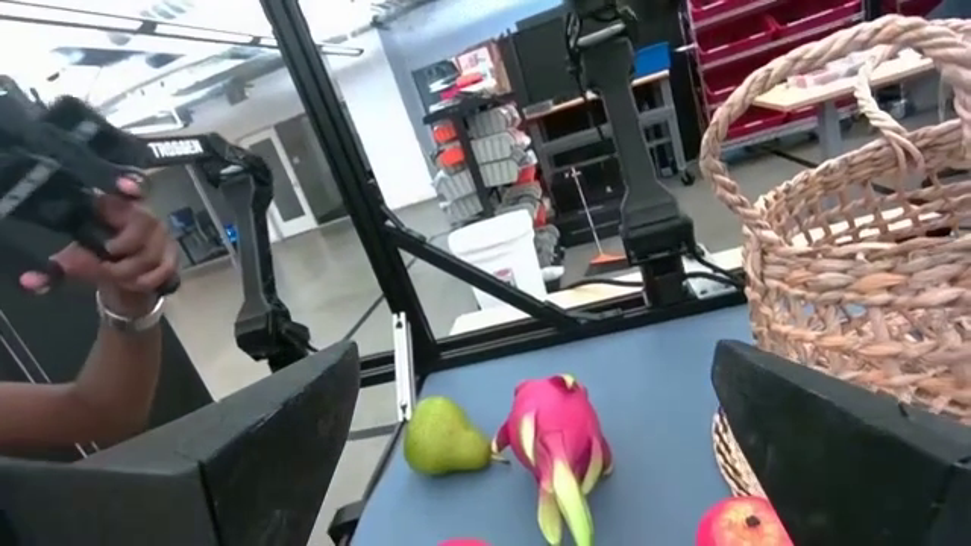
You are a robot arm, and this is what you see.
If you slide a card upward over the picture from the bottom, which of the apple near (739, 522) or the pink dragon fruit near (551, 433) disappears sooner?
the apple

Would a right-to-left scan of this photo reach the apple near (739, 522) before the pink dragon fruit near (551, 433)?
yes

Ranking the objects by how close they appear to the image's bottom edge, closest first, does the pink dragon fruit near (551, 433) rank above the apple near (739, 522)?
no

Seen from the wrist camera, if the arm fetches the pink dragon fruit near (551, 433) and brings it back to the gripper's starting point, is the trip out a move to the left?
no

The apple near (739, 522) sits toward which compass direction, east or west, if this photo was taken with the camera level and looking south?
west

